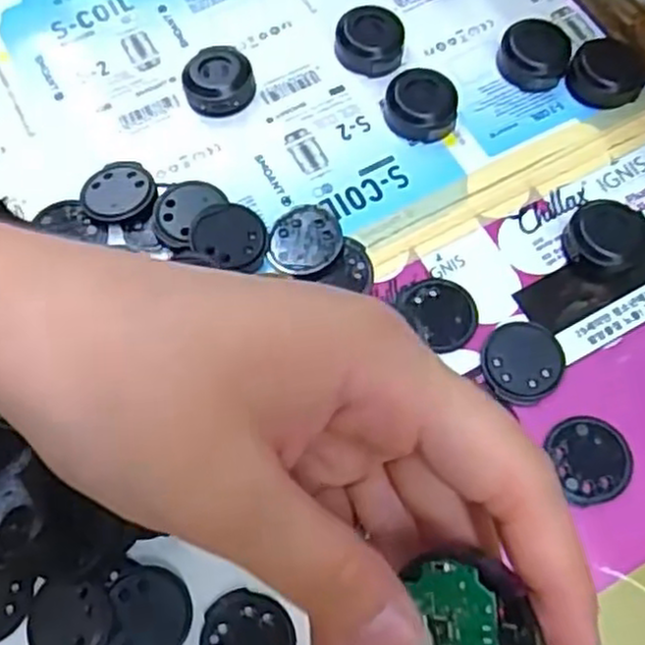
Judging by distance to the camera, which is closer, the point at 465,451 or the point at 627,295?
the point at 465,451

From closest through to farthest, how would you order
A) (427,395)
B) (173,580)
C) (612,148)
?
(427,395)
(173,580)
(612,148)

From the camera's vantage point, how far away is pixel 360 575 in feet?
0.446

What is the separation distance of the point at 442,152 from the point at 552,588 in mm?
209

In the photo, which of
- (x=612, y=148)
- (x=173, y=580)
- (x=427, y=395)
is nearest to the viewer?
(x=427, y=395)

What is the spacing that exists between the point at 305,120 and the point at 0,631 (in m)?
0.220

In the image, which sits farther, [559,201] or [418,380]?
[559,201]

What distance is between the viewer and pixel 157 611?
237mm

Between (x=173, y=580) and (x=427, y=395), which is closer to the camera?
(x=427, y=395)

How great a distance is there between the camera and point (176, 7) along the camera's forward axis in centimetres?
34.4

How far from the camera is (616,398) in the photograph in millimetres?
264

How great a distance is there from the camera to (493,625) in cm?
14.2

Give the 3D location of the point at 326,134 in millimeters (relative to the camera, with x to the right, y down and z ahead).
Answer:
(2, -79, 313)

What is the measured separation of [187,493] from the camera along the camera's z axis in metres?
0.124

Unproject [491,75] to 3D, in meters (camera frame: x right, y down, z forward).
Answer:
(0.073, -0.108, 0.323)

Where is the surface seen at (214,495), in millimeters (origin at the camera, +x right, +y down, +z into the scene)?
(-18, 29, 125)

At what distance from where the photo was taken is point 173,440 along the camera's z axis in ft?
0.408

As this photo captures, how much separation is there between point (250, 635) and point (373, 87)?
221 mm

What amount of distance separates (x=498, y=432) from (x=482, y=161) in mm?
197

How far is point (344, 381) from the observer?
130 millimetres

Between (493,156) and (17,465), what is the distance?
0.707ft

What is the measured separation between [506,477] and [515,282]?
0.163m

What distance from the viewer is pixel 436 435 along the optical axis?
13.3 cm
